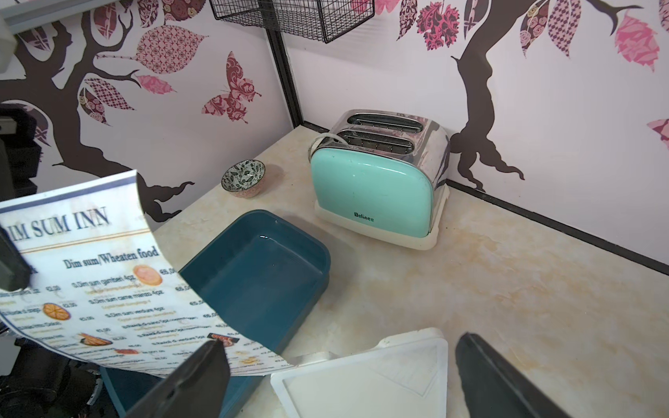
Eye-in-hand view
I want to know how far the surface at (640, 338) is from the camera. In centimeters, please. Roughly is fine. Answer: 38 cm
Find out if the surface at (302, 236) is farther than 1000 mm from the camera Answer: No
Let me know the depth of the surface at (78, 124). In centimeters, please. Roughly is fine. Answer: 59 cm
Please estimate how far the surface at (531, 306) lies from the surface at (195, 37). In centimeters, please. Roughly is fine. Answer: 91 cm
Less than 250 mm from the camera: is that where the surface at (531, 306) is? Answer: No
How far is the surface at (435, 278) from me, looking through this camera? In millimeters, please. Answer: 496 mm
